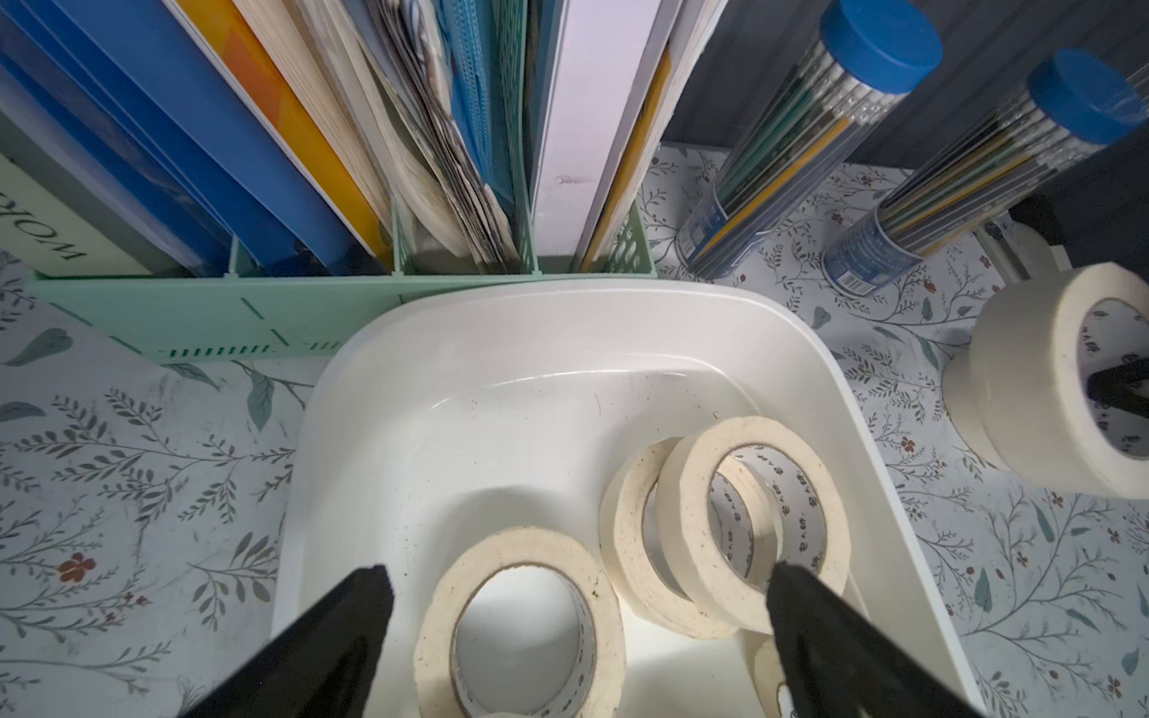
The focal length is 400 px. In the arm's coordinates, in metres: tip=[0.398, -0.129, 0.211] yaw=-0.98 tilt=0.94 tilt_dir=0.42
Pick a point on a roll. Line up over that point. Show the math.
Roll: pixel (588, 696)
Going straight down, the gripper lands at: (511, 575)
Error right in the image ≈ 0.042 m
Error up in the image ≈ -0.054 m
Image right, in the arm's axes = (cos(yaw), sin(yaw)) = (cos(-0.98), sin(-0.98)) = (0.557, -0.830)
Image up, in the arm's axes = (-sin(yaw), cos(yaw)) = (0.830, 0.557)
Move = error right · image right + error up · image up = 0.042 · (0.557, -0.830) + (-0.054) · (0.830, 0.557) = (-0.021, -0.065) m
Goal = tip + move = (0.398, -0.129) + (-0.021, -0.065) = (0.377, -0.194) m
Distance to move = √((-0.021)² + (-0.065)²) = 0.068 m
Lined up before moving (within 0.02 m)? 0.068 ≥ 0.02, so no
